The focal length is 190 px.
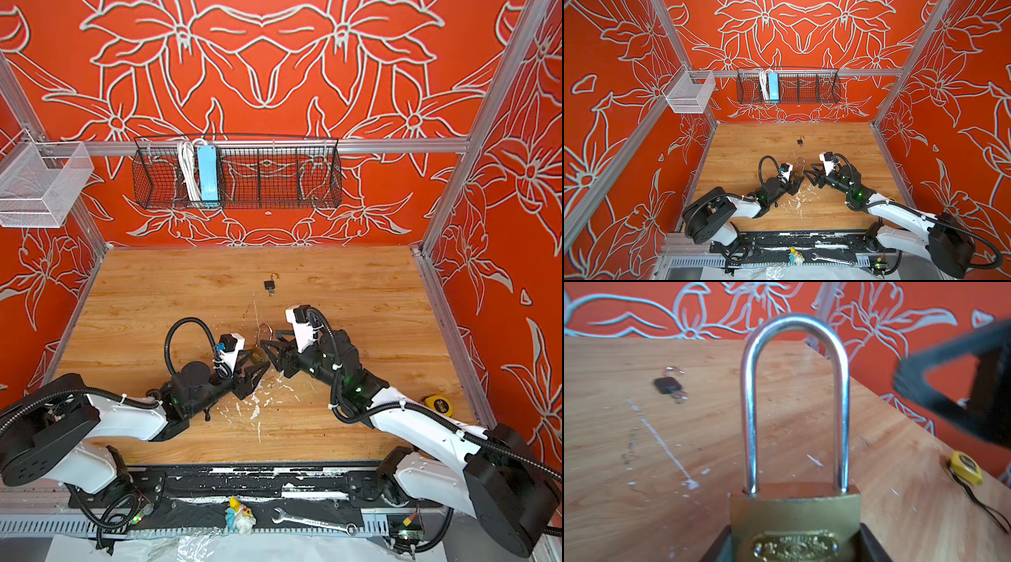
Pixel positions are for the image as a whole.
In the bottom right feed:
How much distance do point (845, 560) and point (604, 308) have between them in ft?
1.794

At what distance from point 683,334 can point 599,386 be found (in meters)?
0.256

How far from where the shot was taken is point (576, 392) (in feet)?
0.895

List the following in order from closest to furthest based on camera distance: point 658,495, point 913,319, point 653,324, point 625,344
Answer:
point 658,495 → point 625,344 → point 653,324 → point 913,319

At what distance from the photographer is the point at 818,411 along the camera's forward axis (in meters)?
0.420

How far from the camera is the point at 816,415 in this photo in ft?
1.335

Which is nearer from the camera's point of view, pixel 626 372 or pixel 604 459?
pixel 604 459

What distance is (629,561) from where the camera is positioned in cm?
16.6

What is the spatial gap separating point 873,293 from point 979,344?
2.109 ft

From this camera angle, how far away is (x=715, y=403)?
1.122ft

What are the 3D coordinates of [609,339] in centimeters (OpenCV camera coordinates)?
(-34.0, -14.7, 38.4)

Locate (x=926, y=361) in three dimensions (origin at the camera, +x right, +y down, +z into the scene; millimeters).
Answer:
(67, -27, 92)

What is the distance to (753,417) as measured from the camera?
0.084m

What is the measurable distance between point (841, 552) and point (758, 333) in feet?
0.301

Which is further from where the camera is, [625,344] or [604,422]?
[625,344]

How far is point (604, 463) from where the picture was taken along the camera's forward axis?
0.712ft

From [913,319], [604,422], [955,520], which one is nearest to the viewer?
[604,422]

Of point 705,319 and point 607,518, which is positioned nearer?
point 607,518

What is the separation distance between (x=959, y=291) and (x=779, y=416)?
53.2 cm

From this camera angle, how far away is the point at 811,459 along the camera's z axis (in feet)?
1.021

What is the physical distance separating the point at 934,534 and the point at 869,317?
59.5cm

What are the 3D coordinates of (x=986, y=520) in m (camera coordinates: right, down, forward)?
(0.341, 0.158, 0.321)

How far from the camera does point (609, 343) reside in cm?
37.6
